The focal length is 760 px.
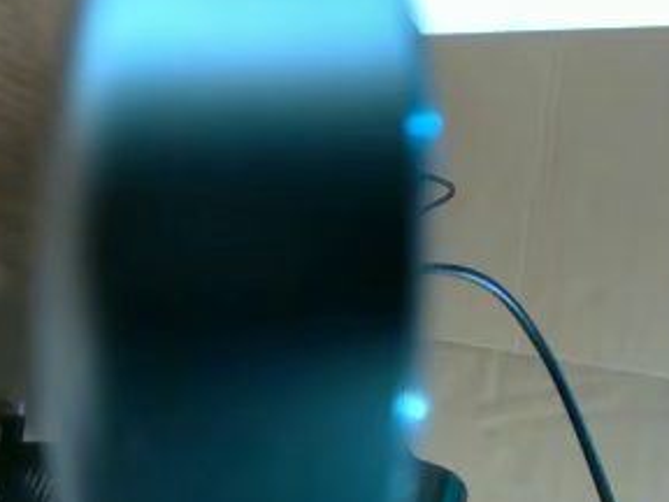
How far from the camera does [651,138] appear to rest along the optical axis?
3.128ft

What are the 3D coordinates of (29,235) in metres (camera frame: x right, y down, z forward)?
(-0.155, -0.008, 0.365)

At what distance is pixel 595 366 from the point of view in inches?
37.75

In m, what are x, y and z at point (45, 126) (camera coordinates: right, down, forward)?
(-0.148, -0.063, 0.367)

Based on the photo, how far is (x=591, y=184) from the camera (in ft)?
3.192

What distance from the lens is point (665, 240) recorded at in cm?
94.1

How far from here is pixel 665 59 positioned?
95.5 cm

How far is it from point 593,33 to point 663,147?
16.5 cm

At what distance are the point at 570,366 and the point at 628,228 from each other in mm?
177

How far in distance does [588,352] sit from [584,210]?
0.562 feet

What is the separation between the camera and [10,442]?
35.0cm

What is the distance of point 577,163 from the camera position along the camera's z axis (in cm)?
98.0

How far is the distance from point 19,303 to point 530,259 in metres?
0.742

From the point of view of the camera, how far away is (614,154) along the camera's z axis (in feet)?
3.169

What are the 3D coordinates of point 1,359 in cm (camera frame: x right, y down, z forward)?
(-16.6, 5.4, 35.6)

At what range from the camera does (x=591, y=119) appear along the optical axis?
0.977m

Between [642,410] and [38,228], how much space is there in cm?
78.4
